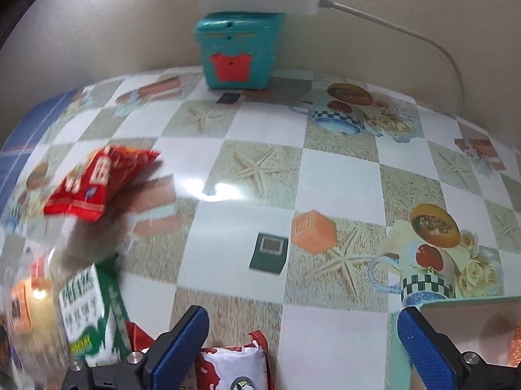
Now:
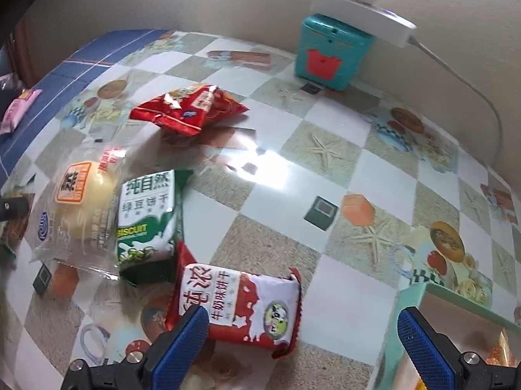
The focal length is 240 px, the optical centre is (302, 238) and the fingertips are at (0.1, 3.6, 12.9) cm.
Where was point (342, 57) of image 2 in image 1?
[250, 51]
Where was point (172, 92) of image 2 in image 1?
[72, 172]
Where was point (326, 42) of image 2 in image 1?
[226, 40]
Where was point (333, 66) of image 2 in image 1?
[245, 64]
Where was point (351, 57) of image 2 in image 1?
[260, 47]
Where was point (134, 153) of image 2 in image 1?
[63, 250]
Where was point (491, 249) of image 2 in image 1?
[487, 212]
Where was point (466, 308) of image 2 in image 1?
[475, 304]
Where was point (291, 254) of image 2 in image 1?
[248, 317]
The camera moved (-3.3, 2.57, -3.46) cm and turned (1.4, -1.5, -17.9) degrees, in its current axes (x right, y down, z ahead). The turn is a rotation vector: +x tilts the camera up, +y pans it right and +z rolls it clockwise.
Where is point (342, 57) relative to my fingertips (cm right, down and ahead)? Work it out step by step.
Match in image 1: (250, 51)
Lens distortion: too large to triangulate
Depth by eye ≈ 20.6 cm
Right of the camera ≈ 4.5 cm
Down from the camera ≈ -20.1 cm
Offset = (right, down, depth) − fingertips = (4.5, -20.1, 20.6) − (0.1, 3.6, 12.9) = (4.4, -23.7, 7.7) cm
Between the fingers? no
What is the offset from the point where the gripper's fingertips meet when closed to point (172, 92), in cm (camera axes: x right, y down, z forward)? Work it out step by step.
Match in image 1: (72, 172)
Lens distortion: too large to triangulate
Depth by eye ≈ 14.1 cm
Right of the camera ≈ -10.1 cm
Down from the camera ≈ -11.4 cm
Offset = (right, down, depth) − fingertips = (-10.1, -11.4, 14.1) − (0.1, 3.6, 12.9) = (-10.2, -15.0, 1.2) cm
Between the fingers? no
